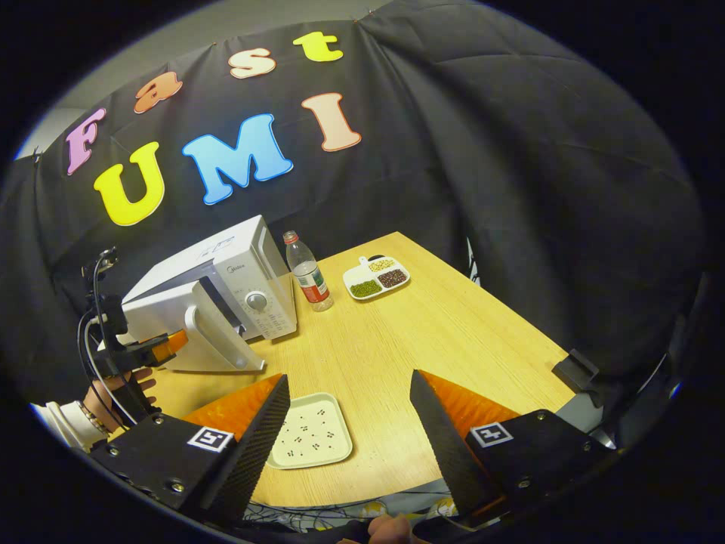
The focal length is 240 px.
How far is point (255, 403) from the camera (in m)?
0.102
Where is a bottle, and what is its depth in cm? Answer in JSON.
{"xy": [303, 263], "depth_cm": 52.4}
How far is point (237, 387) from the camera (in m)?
0.423
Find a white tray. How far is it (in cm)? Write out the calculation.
Pixel: (360, 274)
Edges: (345, 286), (401, 264)
Apparent size = √((401 - 345)² + (286 - 264)²) = 60 px
True size ≈ 16.1 cm
Distance = focal length × true size / apparent size = 240 × 16.1 / 60 = 64.4 cm
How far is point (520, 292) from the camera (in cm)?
64.9
